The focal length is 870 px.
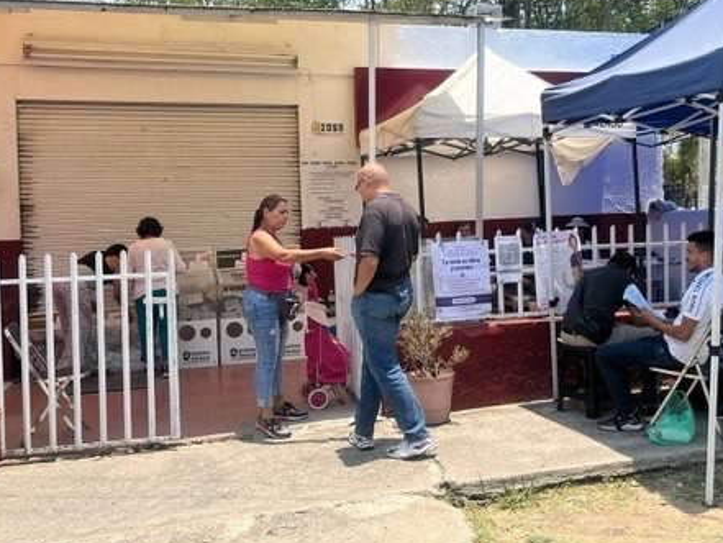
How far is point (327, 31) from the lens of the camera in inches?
372

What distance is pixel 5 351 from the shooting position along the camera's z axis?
27.1ft

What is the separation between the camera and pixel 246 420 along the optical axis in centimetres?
647

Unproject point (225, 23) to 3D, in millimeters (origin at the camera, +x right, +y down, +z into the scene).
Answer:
(-1421, -2596, 9150)

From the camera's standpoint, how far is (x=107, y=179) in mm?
9174

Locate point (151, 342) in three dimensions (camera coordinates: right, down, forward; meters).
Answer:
(-1.46, 0.49, 6.28)

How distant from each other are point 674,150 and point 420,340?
14.5 metres

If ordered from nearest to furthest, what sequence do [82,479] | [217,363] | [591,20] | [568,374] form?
[82,479]
[568,374]
[217,363]
[591,20]

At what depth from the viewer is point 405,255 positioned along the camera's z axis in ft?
17.5

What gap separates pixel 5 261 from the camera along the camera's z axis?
8869mm

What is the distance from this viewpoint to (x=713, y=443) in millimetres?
4725

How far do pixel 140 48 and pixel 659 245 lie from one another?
5.50 meters

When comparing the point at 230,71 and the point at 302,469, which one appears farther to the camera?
the point at 230,71

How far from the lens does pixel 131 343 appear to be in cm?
859

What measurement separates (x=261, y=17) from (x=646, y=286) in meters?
3.81

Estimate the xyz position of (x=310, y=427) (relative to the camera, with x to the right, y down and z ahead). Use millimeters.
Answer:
(-348, 1082, 6205)

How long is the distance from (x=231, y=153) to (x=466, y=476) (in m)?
5.38

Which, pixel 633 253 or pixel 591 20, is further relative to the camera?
pixel 591 20

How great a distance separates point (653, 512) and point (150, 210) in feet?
20.6

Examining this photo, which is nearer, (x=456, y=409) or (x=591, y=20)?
(x=456, y=409)

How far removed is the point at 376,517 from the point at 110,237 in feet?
18.3

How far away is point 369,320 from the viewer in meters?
5.37

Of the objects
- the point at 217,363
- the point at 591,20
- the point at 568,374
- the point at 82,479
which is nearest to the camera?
the point at 82,479
